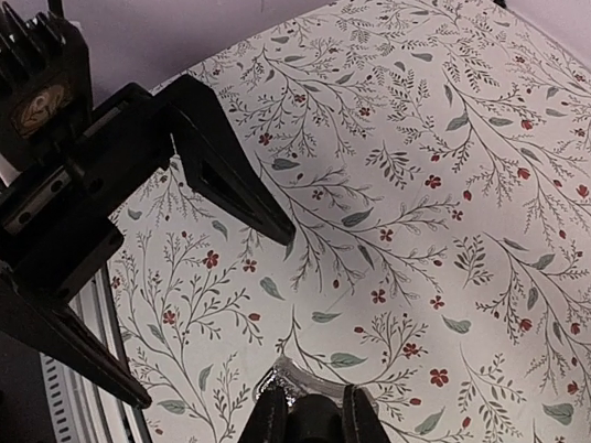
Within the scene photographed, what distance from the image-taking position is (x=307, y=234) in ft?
1.252

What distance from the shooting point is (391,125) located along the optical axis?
16.58 inches

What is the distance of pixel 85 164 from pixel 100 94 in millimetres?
567

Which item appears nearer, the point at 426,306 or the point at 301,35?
the point at 426,306

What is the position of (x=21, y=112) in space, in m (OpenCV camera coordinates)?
(-0.072, -0.028, 0.078)

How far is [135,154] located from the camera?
0.507ft

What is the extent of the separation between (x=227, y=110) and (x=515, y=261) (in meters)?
0.401

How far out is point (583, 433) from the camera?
0.739 ft

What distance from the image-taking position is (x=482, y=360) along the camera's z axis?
0.285 metres

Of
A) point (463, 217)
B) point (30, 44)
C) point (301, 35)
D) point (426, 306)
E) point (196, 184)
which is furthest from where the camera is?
point (301, 35)

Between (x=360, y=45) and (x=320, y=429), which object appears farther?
(x=360, y=45)

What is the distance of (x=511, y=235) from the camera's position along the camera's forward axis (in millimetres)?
328

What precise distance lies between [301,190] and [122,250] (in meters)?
0.231

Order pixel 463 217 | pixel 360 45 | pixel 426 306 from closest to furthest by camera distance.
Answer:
pixel 426 306
pixel 463 217
pixel 360 45

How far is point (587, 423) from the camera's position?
22.8 centimetres

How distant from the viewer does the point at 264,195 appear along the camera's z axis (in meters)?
0.160

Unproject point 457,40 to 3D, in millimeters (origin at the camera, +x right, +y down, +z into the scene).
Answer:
(234, -264, 469)

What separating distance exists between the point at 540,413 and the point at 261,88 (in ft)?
1.661

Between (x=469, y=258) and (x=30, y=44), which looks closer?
(x=30, y=44)

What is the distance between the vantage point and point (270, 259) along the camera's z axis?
0.378m

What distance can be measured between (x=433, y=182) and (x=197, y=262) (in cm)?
26.5

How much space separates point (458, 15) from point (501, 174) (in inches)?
12.22

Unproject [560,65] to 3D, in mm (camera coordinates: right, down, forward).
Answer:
(375, -221, 408)
